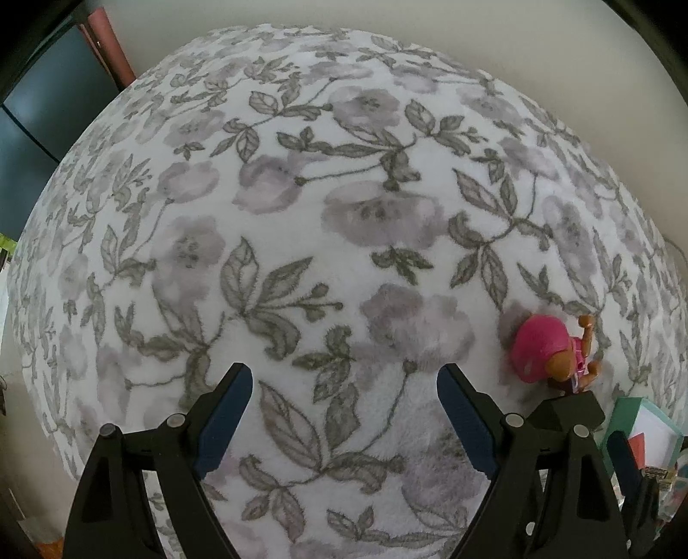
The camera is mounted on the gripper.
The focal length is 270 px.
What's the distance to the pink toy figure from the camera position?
10.6 cm.

